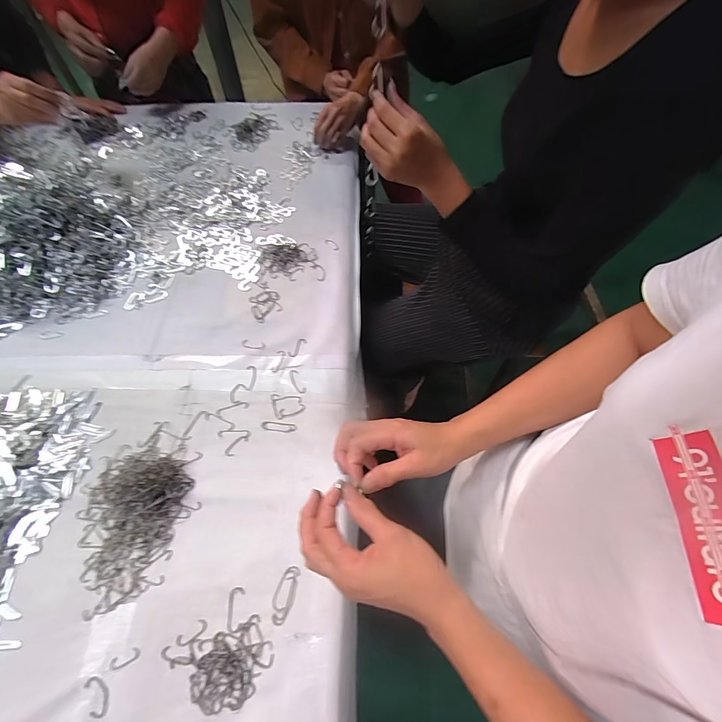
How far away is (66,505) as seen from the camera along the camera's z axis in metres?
0.472

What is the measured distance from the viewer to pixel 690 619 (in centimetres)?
15.7

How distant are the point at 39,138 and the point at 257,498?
1.025 m

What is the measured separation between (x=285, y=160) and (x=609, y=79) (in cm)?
62.7

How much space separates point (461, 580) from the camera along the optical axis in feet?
1.289

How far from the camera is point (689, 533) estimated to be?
0.168 meters

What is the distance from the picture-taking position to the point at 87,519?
18.28 inches

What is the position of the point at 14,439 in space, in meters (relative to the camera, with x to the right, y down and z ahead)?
(-0.481, 0.109, 0.499)

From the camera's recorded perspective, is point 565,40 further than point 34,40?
No

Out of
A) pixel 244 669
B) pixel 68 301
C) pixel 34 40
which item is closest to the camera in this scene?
pixel 244 669

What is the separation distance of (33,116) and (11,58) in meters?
0.331

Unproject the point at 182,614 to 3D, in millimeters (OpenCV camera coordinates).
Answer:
(-205, 292, 415)

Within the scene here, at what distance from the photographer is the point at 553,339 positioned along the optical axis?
2.048ft

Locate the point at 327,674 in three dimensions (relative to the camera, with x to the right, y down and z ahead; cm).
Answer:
(-3.6, 33.6, 38.5)

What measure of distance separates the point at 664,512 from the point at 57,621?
598 mm

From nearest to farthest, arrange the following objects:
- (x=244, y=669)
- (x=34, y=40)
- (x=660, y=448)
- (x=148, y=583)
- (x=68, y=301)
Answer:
(x=660, y=448), (x=244, y=669), (x=148, y=583), (x=68, y=301), (x=34, y=40)

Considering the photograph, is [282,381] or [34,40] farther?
[34,40]

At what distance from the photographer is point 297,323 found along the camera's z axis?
60.4 centimetres

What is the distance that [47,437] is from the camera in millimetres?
510

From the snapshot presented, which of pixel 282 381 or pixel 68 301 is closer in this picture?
pixel 282 381

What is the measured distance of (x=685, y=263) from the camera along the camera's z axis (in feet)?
0.860

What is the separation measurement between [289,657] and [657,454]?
1.357 ft

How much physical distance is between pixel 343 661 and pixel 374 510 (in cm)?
23.2
